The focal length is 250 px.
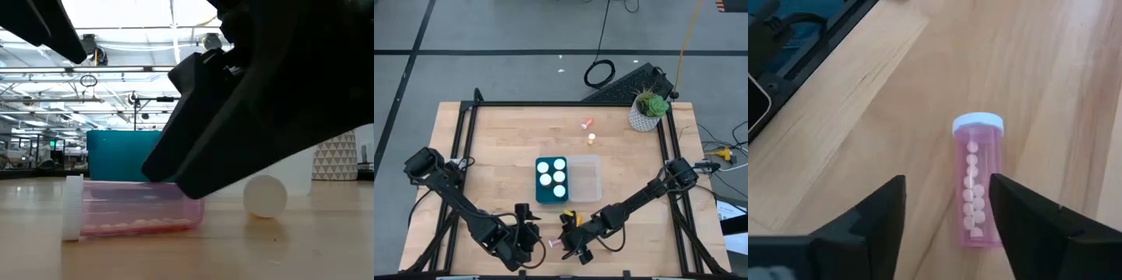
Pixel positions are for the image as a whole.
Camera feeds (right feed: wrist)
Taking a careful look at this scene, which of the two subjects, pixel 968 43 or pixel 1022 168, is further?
pixel 968 43

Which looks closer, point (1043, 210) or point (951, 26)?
point (1043, 210)

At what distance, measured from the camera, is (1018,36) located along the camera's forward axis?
189 mm

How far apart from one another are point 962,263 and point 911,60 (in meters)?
0.126

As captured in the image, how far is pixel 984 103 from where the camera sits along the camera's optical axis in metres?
0.160

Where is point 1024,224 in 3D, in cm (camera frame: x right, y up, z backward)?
(2.7, -2.6, -7.8)

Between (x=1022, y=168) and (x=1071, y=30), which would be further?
(x=1071, y=30)

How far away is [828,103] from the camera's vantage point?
14.9 cm

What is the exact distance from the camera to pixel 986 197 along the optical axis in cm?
12.9

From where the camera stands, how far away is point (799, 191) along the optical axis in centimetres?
12.5

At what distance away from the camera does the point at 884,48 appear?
0.564 feet

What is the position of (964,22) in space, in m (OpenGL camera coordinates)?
(0.022, 0.089, -0.190)

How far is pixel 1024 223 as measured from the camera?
0.077 meters

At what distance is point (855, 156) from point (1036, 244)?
9.9 centimetres

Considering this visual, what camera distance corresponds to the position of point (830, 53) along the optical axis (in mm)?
165

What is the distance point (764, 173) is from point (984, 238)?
4.65 inches

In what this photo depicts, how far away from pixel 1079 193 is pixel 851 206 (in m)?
0.122
